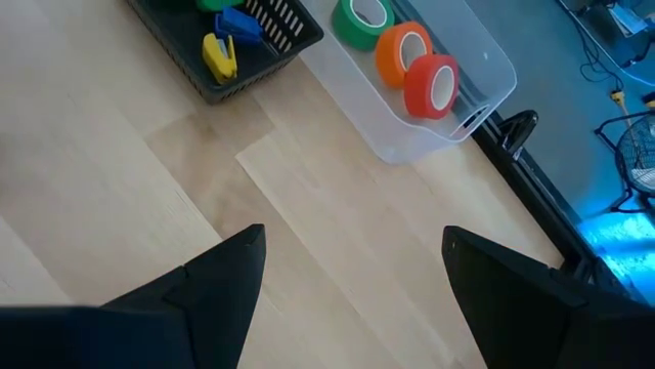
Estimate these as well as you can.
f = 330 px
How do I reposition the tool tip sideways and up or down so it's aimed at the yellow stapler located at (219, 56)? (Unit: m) 0.098 left, then 0.057 up
